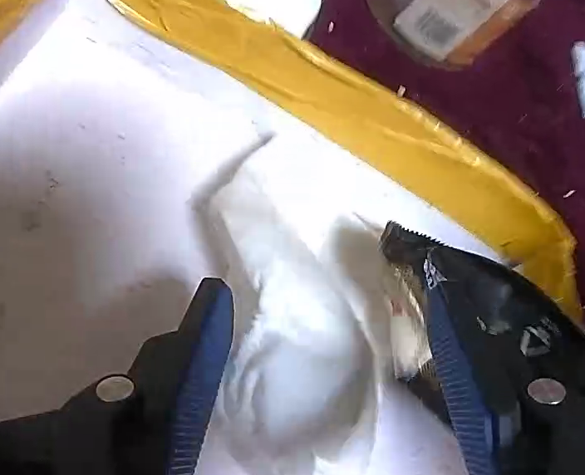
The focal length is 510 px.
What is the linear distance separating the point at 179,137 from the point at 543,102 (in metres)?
0.267

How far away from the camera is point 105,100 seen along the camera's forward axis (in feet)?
0.507

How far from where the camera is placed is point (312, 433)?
0.489ft

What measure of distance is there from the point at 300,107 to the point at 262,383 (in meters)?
0.096

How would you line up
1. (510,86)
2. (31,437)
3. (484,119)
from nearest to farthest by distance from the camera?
(31,437) → (484,119) → (510,86)

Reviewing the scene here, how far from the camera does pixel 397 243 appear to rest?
0.173 meters

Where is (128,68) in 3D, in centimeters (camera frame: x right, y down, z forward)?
(-5.6, -5.5, 16.0)

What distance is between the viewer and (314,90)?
174mm

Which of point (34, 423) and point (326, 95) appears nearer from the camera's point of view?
point (34, 423)

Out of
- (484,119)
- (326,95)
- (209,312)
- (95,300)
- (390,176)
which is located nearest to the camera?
(209,312)

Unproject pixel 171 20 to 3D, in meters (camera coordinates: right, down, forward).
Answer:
(-0.042, -0.072, 0.159)

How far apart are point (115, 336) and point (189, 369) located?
54 mm

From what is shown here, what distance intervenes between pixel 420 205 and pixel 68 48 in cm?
14.6

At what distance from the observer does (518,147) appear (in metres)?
0.275

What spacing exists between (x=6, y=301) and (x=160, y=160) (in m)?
0.066

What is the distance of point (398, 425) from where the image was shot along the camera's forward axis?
0.553ft

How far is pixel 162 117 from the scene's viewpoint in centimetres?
16.1

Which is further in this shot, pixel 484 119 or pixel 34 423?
pixel 484 119

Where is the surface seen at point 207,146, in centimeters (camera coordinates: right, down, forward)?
(-2.8, -3.0, 16.6)

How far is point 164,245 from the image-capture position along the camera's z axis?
0.151 meters

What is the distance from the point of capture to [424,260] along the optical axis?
0.164 m

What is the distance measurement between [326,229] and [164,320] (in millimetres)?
66

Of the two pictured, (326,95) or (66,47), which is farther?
(326,95)
